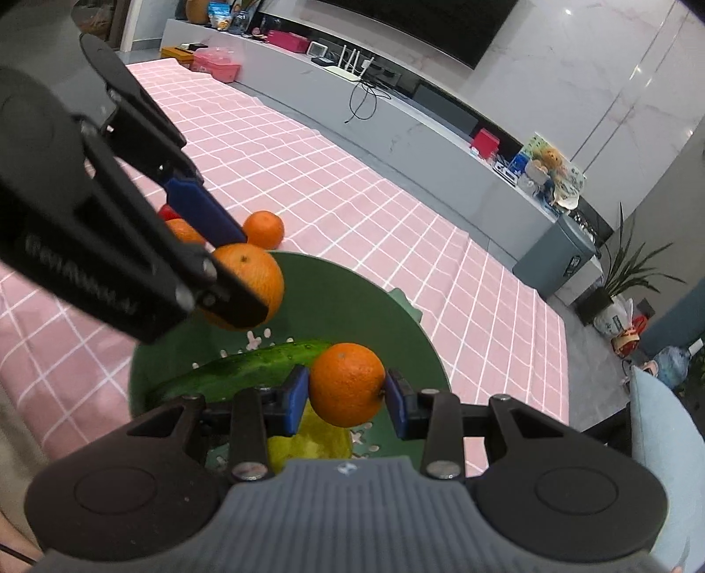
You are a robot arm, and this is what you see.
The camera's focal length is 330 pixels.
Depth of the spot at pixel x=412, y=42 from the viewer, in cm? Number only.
139.5

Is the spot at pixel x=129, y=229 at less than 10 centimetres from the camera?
yep

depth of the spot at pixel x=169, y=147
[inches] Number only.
4.5

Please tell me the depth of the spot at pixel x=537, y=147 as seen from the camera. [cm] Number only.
140.7

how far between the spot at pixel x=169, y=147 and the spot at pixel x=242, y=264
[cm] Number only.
6.4

